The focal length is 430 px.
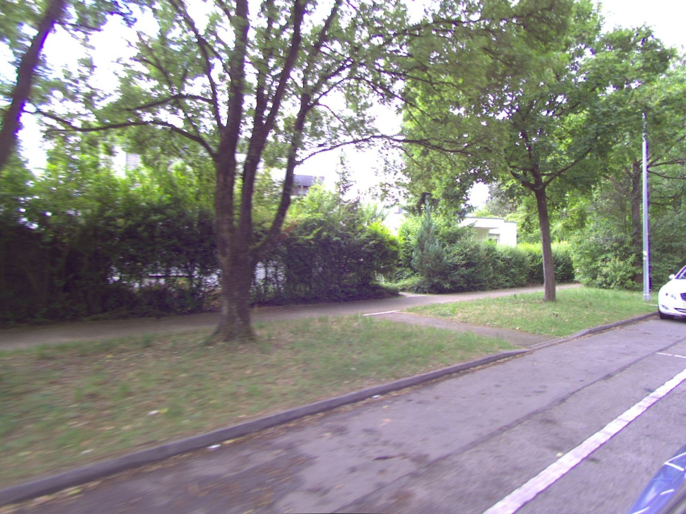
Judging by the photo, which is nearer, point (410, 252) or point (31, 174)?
point (31, 174)

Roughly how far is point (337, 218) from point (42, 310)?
26.4ft

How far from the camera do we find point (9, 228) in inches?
359

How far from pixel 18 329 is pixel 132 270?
243cm

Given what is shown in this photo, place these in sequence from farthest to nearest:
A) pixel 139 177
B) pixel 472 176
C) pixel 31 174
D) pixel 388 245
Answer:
pixel 388 245
pixel 472 176
pixel 139 177
pixel 31 174

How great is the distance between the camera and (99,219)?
9.00 m

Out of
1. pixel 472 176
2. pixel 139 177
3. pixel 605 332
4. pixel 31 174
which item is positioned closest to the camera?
pixel 605 332

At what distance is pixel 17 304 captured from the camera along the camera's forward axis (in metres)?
8.59

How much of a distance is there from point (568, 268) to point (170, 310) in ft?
73.9

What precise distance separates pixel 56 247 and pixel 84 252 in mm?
1395

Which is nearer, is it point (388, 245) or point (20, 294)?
point (20, 294)

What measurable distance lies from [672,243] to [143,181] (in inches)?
789

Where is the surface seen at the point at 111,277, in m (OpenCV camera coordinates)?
(-5.69, 0.48, 10.39)

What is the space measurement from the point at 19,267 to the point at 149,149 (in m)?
3.90

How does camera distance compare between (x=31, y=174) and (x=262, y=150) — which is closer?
(x=262, y=150)

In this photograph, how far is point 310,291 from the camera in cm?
1274

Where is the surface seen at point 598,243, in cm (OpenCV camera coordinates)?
(1083, -55, 1820)

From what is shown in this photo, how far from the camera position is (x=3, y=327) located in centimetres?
810

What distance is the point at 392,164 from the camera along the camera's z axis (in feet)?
30.4

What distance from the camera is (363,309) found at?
1153 centimetres

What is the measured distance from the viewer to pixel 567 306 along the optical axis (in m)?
10.8

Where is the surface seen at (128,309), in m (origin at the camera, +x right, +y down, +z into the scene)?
(-4.95, 1.16, 9.77)

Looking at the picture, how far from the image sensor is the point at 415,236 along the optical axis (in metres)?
18.8
